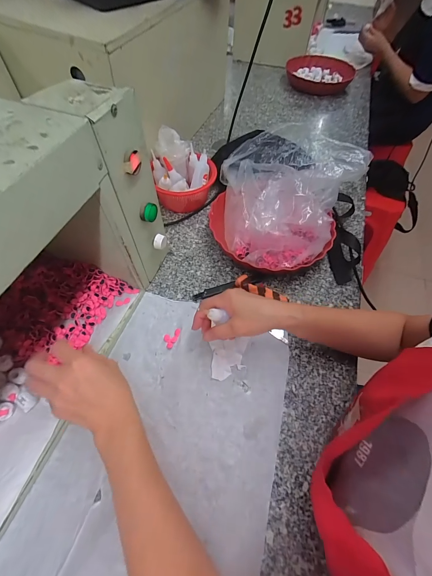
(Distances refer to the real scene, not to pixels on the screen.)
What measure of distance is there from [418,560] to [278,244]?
1.316 feet

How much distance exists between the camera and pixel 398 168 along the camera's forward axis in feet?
3.205

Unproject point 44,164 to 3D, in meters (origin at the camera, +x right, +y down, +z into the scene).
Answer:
(-0.142, -0.102, 0.221)

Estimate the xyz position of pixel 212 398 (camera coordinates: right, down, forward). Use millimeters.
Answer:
(-5, 164, 388)

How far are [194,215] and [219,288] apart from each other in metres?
0.209

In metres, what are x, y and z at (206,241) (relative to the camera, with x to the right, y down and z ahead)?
(-0.021, -0.097, 0.559)

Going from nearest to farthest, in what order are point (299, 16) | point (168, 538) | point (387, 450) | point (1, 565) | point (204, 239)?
1. point (387, 450)
2. point (168, 538)
3. point (1, 565)
4. point (204, 239)
5. point (299, 16)

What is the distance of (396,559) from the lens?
15.4cm

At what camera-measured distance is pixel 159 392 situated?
0.392 metres

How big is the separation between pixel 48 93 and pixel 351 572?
48.4 cm

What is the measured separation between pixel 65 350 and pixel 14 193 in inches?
6.98

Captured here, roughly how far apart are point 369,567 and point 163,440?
0.262m

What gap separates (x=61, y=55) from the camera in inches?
16.05

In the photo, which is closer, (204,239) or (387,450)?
(387,450)

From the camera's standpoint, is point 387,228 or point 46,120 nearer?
point 46,120

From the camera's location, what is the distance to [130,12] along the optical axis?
1.514 ft

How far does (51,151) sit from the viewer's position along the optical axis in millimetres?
226

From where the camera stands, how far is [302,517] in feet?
1.038

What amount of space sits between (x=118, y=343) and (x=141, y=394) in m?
0.091

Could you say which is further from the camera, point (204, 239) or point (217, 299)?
point (204, 239)

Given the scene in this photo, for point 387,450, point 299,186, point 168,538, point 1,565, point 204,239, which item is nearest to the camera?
point 387,450

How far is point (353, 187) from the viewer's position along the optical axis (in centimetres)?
65.5

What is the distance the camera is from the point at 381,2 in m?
1.042
